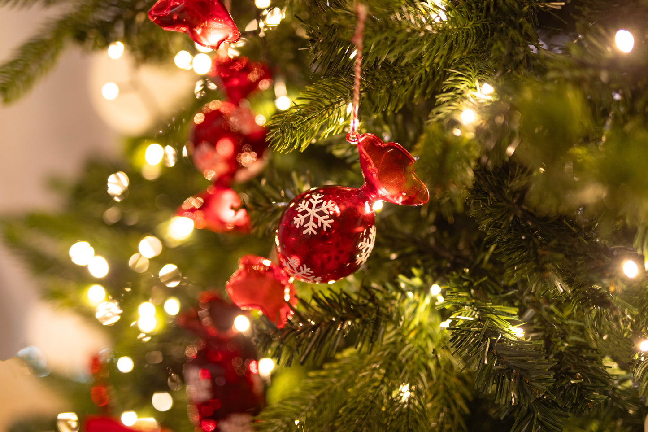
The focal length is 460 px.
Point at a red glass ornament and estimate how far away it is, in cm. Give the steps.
Position in the image: (227, 142)
Opposite edges: (212, 101), (241, 180)
Size in pixels = sqrt((241 - 212)^2 + (180 - 101)^2) = 84 px
Real size ≈ 6.1 cm
Distance = focal length * real size / size in pixels = 460 * 6.1 / 84 = 33.4 cm
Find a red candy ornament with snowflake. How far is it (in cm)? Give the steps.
Position in the image: (346, 215)
Opposite edges: (286, 271), (408, 153)
Size in pixels = sqrt((408 - 286)^2 + (271 - 153)^2) = 170 px
Real size ≈ 8.4 cm
Distance = focal length * real size / size in pixels = 460 * 8.4 / 170 = 22.7 cm
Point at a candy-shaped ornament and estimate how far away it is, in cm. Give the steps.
Position in the image: (221, 369)
Opposite edges: (209, 292), (231, 430)
Size in pixels = sqrt((231 - 209)^2 + (430 - 292)^2) = 140 px
Real size ≈ 9.7 cm
Distance = focal length * real size / size in pixels = 460 * 9.7 / 140 = 31.9 cm
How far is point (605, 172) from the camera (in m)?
0.151
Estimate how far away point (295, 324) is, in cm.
26.2
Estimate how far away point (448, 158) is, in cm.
19.9
